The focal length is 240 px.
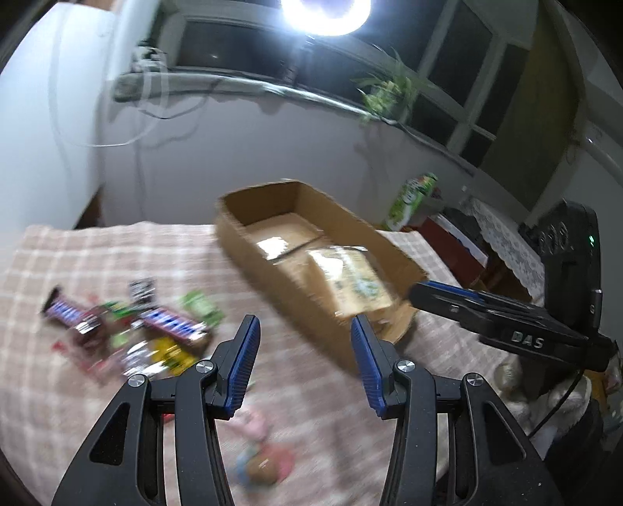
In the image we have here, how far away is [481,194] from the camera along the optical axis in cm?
104.1

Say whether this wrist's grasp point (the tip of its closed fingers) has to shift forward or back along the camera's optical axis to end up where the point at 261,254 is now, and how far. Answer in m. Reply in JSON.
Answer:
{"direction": "forward", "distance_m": 0.097}

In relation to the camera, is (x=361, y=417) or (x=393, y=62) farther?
(x=393, y=62)

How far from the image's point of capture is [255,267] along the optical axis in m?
0.254

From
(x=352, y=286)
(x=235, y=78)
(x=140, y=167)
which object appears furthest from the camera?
(x=140, y=167)

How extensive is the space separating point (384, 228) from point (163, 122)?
94.6 centimetres

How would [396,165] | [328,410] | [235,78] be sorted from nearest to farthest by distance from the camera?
[328,410] < [235,78] < [396,165]

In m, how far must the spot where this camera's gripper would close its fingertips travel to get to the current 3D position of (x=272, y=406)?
0.110

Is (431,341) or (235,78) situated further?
(235,78)

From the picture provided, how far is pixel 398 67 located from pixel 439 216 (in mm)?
619

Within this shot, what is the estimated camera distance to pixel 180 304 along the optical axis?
0.733 feet

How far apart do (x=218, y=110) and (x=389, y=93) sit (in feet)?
1.661

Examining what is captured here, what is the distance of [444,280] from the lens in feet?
1.365

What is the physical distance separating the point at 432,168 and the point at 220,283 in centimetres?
99.2

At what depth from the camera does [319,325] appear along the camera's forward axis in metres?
0.220

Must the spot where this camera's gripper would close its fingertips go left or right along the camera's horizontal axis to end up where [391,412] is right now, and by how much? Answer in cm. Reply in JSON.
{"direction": "right", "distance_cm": 2.6}

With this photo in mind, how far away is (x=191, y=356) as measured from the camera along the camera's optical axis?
17.7cm

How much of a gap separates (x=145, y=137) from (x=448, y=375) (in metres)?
0.828

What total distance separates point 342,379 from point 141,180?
2.371ft

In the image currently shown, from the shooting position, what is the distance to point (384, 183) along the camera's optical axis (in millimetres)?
880

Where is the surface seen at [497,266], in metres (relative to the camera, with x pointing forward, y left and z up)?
(1.175, -1.222, -0.047)

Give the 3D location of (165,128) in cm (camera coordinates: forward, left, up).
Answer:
(49.1, 38.0, 35.2)

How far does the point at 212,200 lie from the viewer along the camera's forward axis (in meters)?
0.701

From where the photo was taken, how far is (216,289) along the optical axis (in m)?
0.253

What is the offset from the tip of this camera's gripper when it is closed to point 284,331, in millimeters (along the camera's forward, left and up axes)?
(114, 24, -41)

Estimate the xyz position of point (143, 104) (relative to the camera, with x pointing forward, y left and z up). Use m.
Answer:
(0.412, 0.421, 0.398)
